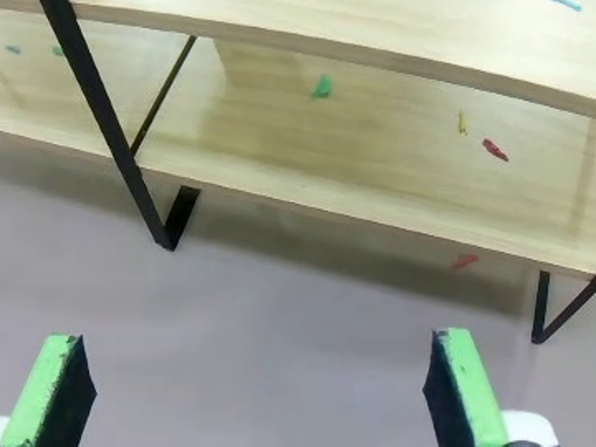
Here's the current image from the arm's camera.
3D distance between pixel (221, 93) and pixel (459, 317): 12.5 inches
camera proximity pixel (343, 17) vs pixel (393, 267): Pixel (343, 17)
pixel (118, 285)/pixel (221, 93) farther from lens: Pixel (118, 285)
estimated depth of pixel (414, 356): 22.4 inches
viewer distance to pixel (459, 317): 23.0 inches
